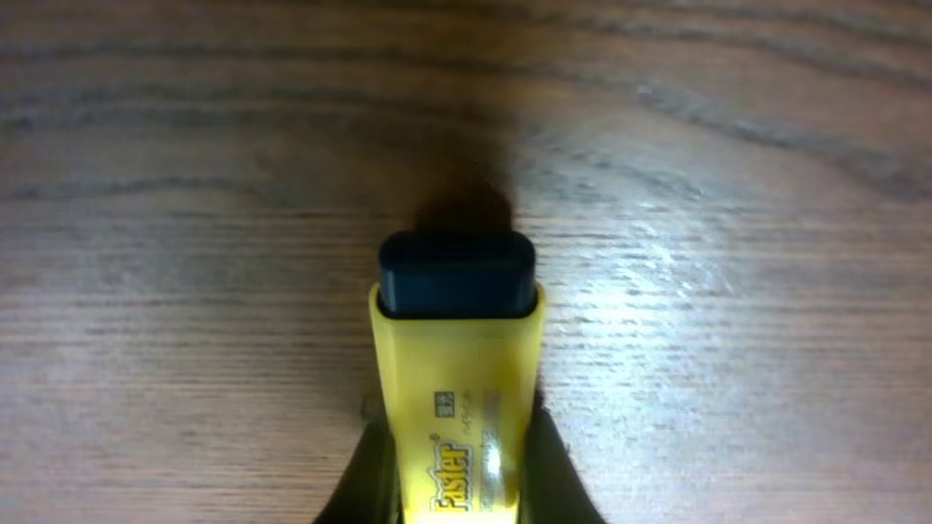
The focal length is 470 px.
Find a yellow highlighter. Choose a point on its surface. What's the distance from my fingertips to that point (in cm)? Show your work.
Where the fingertips would meet: pixel (460, 433), depth ≈ 9.5 cm
Yellow highlighter: pixel (459, 393), depth ≈ 6.9 cm
Forward = object depth − fingertip depth = 6.9 − 9.5 = -2.6 cm
Right of the fingertips ≈ 0.0 cm
Down from the fingertips ≈ -1.5 cm
Straight-line distance = √(forward² + right² + down²) = √((-2.6)² + 0.0² + (-1.5)²) = 3.0 cm
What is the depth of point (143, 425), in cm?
9.8
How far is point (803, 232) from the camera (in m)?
0.074
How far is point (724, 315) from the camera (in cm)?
8.3
